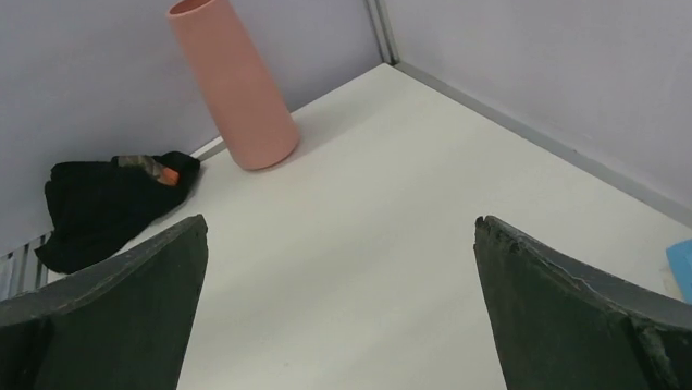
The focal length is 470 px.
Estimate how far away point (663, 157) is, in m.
0.503
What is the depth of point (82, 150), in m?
0.805
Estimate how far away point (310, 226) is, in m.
0.645
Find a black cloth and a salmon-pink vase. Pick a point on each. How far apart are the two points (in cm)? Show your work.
Black cloth: pixel (107, 198), depth: about 75.3 cm
Salmon-pink vase: pixel (242, 93), depth: about 70.0 cm
Difference in the image plane: about 28.0 cm
Depth difference = 75.3 - 70.0 = 5.3 cm
Distance = sqrt(difference in the image plane^2 + depth difference^2) = sqrt(28.0^2 + 5.3^2) = 28.5 cm
